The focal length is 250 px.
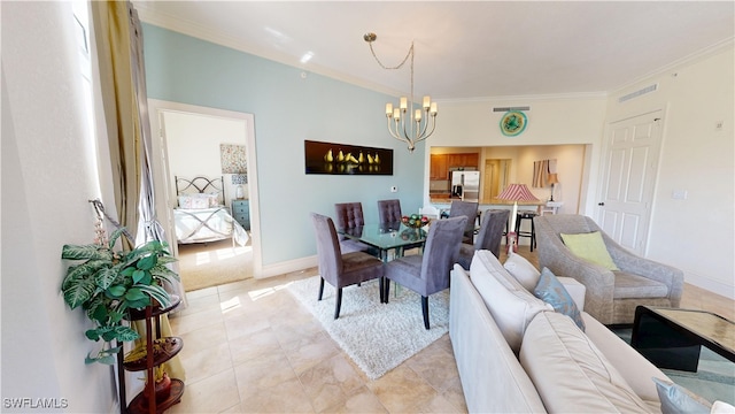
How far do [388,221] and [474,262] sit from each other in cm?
213

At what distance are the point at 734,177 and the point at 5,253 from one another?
17.7 ft

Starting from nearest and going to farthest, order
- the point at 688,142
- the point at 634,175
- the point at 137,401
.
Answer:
the point at 137,401
the point at 688,142
the point at 634,175

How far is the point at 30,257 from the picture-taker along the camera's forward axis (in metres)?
0.79

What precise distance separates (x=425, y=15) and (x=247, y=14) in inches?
64.4

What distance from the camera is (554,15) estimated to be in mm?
2256

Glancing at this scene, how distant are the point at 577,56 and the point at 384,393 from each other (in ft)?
13.6

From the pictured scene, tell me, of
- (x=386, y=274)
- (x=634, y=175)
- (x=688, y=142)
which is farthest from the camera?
(x=634, y=175)

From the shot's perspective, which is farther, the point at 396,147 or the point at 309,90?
the point at 396,147

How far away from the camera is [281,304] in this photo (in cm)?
254

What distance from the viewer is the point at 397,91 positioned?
4238 mm

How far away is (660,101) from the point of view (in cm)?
334

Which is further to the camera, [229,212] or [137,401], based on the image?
[229,212]

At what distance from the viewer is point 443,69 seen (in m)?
3.43

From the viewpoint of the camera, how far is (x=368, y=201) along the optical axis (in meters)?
4.13

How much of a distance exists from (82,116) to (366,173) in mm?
3163

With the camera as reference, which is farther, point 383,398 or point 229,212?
point 229,212

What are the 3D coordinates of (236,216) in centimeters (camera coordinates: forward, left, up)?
(541, 287, -21)

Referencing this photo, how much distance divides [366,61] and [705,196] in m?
4.33

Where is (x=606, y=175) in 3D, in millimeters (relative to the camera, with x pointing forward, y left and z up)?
(4168, -4022, 530)

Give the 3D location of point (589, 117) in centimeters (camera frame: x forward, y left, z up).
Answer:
(429, -384, 154)

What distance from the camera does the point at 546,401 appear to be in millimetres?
722

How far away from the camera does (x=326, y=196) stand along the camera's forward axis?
3.63 metres
